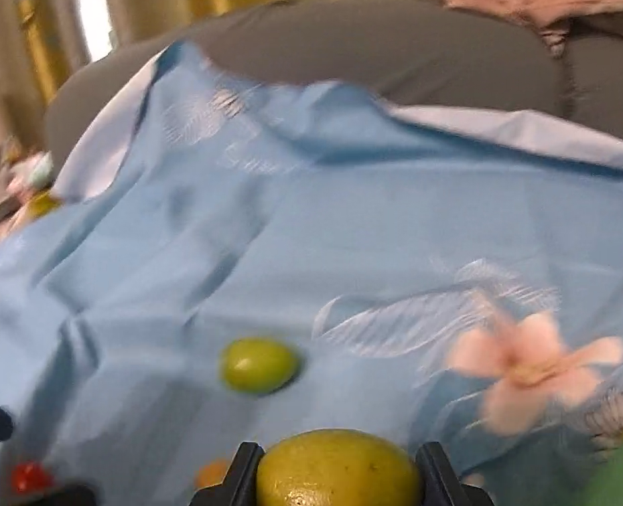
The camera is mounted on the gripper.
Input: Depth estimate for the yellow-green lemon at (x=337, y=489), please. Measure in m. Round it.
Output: Depth: 0.08 metres.
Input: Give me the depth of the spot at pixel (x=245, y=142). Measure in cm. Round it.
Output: Roughly 50 centimetres.
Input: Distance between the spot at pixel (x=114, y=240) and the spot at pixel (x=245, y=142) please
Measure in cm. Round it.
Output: Somewhere around 20 centimetres.
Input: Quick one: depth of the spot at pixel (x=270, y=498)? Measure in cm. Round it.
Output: The depth is 9 centimetres.
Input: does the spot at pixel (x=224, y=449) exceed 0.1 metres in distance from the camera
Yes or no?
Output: Yes.
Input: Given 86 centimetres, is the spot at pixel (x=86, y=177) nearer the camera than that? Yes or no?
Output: Yes.
